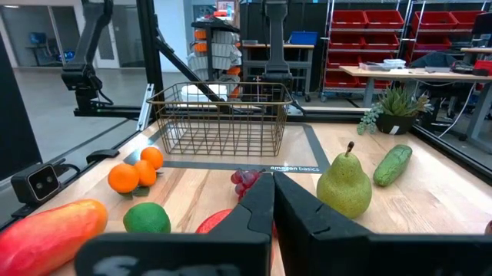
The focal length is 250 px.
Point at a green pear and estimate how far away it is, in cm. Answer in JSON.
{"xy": [344, 191], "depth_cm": 32.0}
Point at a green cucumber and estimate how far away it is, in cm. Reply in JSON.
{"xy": [392, 167], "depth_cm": 42.6}
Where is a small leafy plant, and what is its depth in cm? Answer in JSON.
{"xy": [398, 103], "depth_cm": 60.3}
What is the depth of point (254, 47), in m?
4.11
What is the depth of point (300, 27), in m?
4.17
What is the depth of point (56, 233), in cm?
24.6
